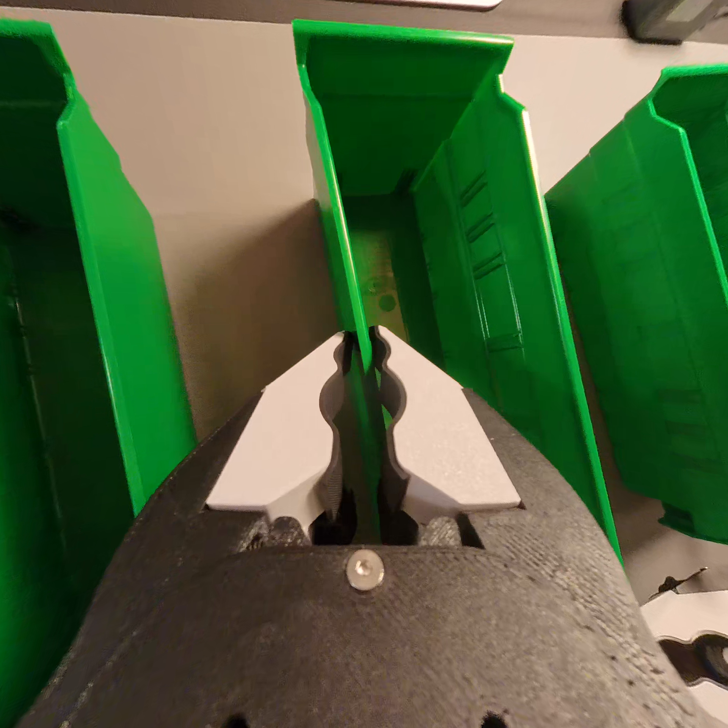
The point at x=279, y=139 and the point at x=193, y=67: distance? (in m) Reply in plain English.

0.072 meters or so.

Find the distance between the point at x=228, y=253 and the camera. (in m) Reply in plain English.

It's about 0.210 meters away.

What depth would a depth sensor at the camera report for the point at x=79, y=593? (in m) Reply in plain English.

0.176 meters or so.

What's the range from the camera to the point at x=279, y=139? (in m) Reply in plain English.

The camera is 0.222 meters from the point at x=279, y=139.

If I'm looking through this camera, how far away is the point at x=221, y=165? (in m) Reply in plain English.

0.212 meters from the camera.

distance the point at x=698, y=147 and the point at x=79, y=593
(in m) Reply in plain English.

Looks like 0.499 meters.

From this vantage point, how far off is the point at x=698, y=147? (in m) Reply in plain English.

Depth: 0.220 meters.

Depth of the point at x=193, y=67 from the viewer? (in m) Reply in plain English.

Somewhere near 0.212 meters.

